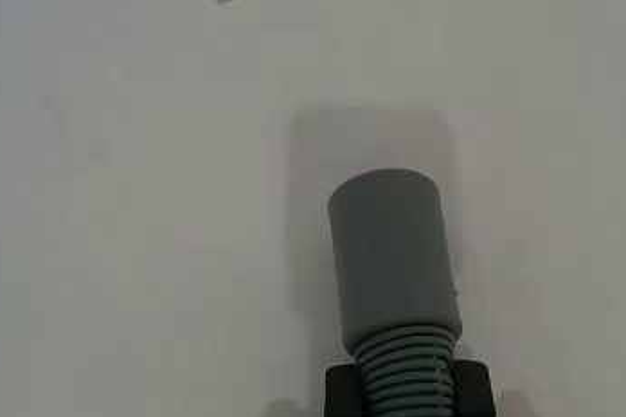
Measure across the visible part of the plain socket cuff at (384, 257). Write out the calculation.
True size ≈ 2.8 cm
Edges: (336, 264), (446, 249)
Apparent size = √((446 - 336)² + (264 - 249)²) = 111 px
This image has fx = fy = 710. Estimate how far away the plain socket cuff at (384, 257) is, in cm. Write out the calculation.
Depth = focal length · true size / apparent size = 710 · 2.8 / 111 = 17.9 cm
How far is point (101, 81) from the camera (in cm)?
24.2
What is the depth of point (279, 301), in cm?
20.2
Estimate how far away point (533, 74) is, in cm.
23.1
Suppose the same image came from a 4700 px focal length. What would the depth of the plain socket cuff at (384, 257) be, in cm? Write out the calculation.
Depth = focal length · true size / apparent size = 4700 · 2.8 / 111 = 118.6 cm
